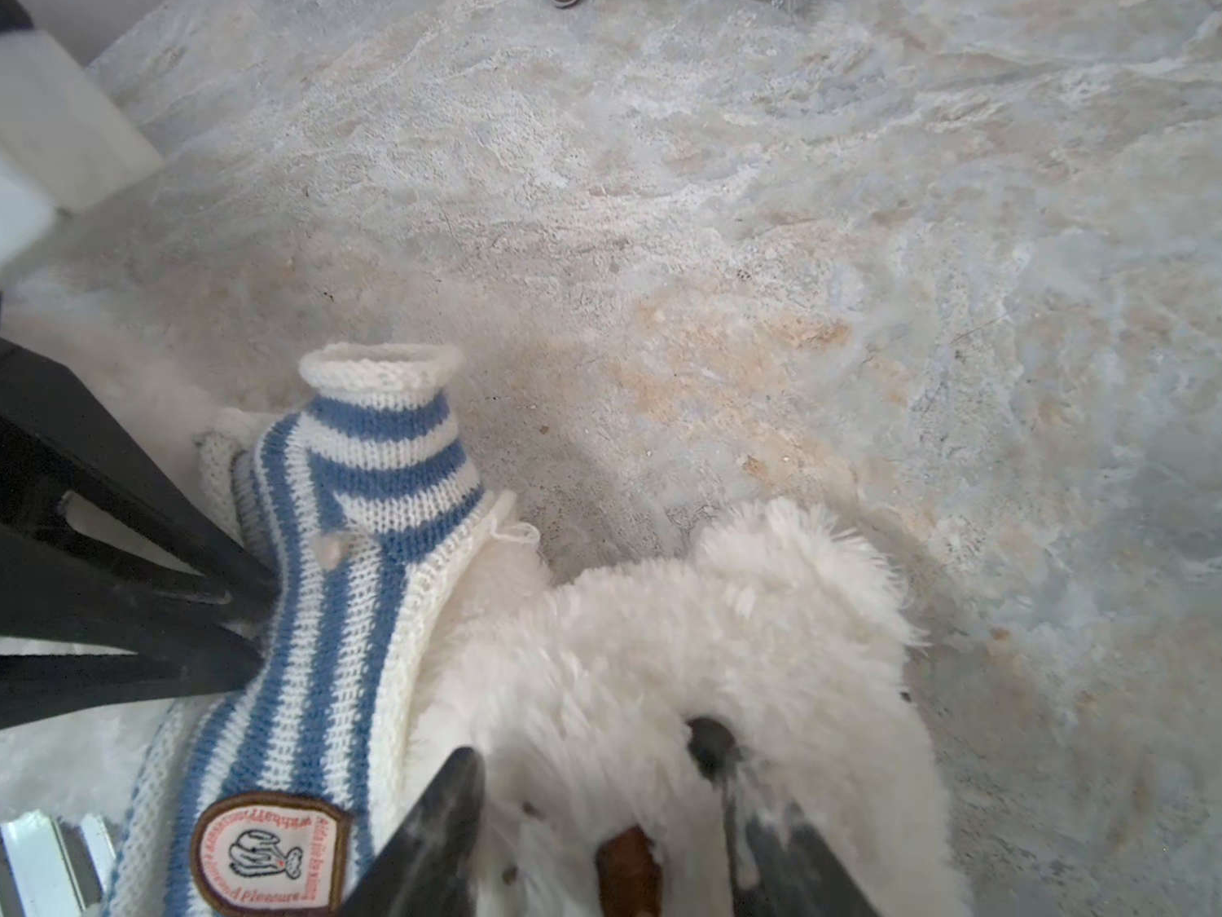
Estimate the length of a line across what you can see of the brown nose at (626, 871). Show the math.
Physical span ≈ 1.0 cm
Edge pixels: (597, 871), (661, 871)
Span in the image = 661 − 597 = 64 px
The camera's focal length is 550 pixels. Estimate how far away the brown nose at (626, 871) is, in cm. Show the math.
Distance from the camera = focal length × physical span ÷ span in the image = 550 × 1.0 ÷ 64 = 8.6 cm
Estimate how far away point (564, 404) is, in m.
0.24
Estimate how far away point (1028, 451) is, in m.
0.19
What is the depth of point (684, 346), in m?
0.24
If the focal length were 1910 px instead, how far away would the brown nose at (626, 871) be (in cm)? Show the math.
Distance from the camera = focal length × physical span ÷ span in the image = 1910 × 1.0 ÷ 64 = 29.8 cm
